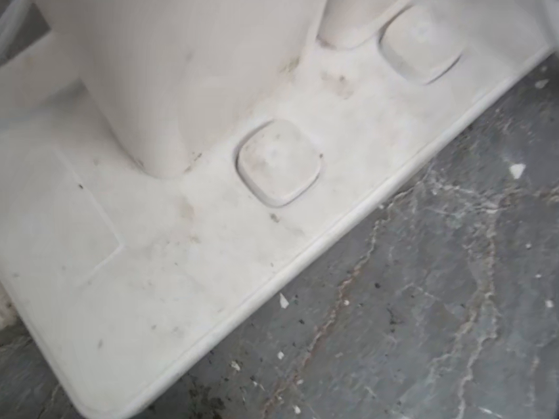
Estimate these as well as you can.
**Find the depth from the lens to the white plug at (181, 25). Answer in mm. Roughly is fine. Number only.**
60

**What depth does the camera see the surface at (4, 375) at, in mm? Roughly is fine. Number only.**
102

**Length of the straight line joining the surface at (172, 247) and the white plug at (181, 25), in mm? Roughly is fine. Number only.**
46

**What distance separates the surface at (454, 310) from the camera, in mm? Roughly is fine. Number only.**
126

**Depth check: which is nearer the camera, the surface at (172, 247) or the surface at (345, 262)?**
surface at (172, 247)

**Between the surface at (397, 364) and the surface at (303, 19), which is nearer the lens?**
surface at (303, 19)

